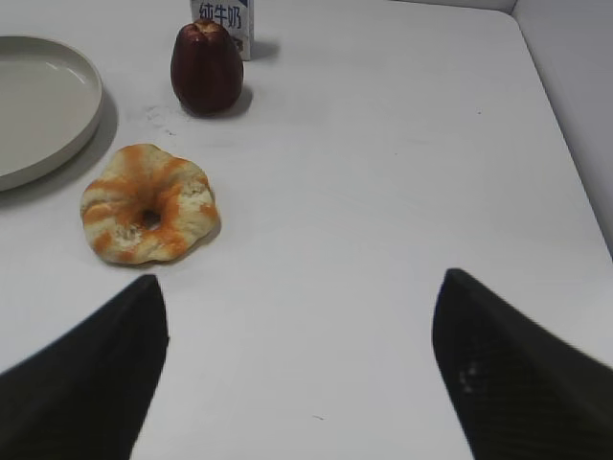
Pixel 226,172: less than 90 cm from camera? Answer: yes
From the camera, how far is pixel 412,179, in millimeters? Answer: 461 mm
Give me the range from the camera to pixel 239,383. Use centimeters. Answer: 33.7 cm
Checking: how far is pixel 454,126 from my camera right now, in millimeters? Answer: 509 mm
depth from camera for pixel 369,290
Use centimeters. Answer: 38.4 cm
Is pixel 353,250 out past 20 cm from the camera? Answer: yes
